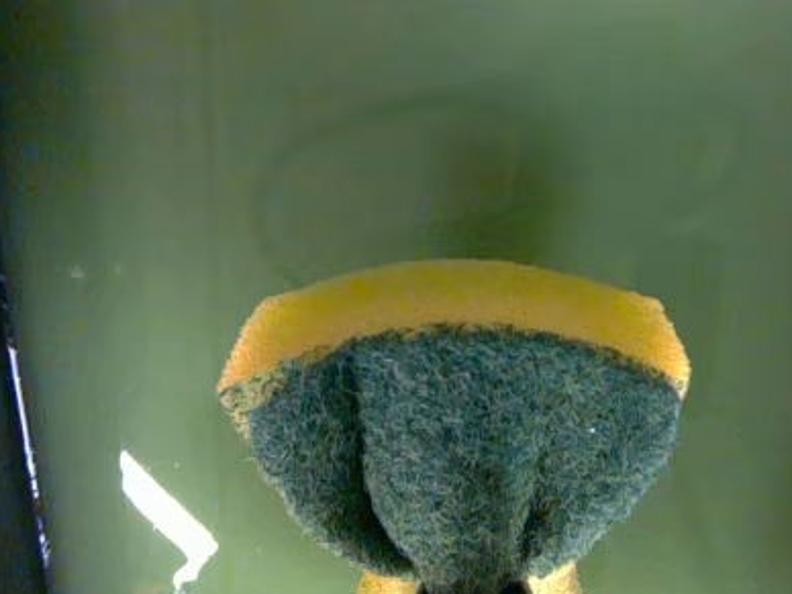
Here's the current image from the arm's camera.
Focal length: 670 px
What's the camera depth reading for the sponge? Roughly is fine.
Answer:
8 cm
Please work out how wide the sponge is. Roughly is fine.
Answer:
6 cm
